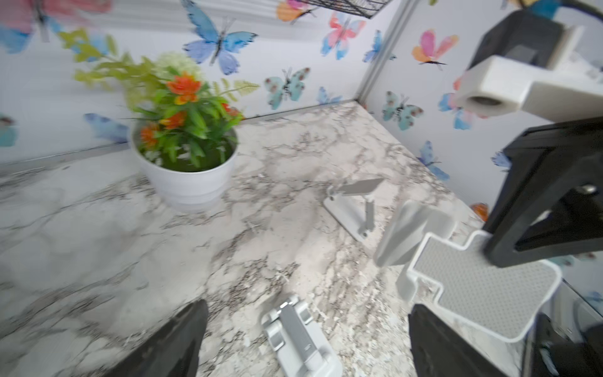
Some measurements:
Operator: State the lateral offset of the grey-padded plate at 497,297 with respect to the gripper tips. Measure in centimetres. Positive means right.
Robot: 13.4
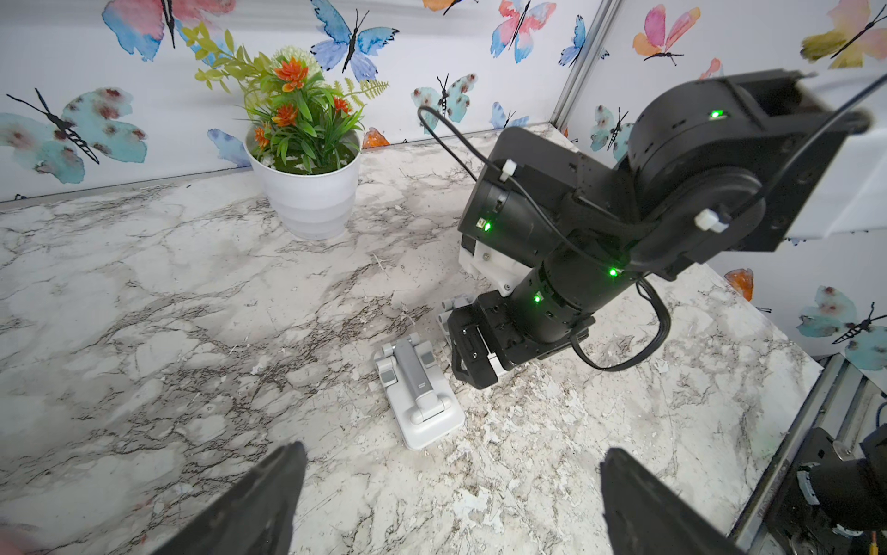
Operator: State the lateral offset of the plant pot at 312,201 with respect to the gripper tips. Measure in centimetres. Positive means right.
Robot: -16.0
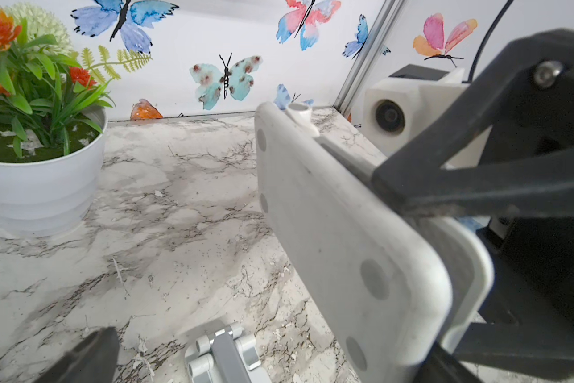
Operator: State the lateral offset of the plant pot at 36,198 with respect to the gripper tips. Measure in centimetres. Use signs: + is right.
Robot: -19.3
